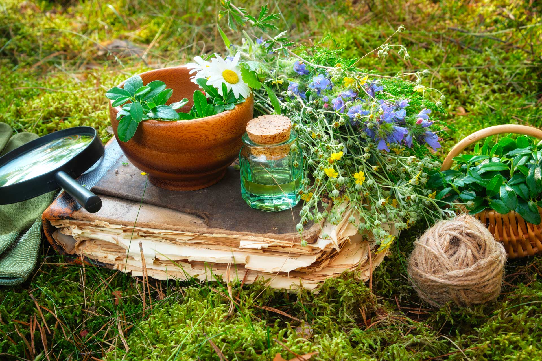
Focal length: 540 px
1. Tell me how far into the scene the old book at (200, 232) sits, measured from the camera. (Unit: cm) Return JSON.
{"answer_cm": 46}
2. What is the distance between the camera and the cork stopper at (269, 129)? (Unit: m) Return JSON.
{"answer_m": 0.45}
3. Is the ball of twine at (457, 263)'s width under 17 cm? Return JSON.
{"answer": true}
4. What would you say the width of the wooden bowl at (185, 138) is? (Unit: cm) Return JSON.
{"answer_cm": 11}
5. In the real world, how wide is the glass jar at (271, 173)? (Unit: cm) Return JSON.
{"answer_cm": 5}
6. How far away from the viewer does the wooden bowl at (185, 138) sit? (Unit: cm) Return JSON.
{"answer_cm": 45}
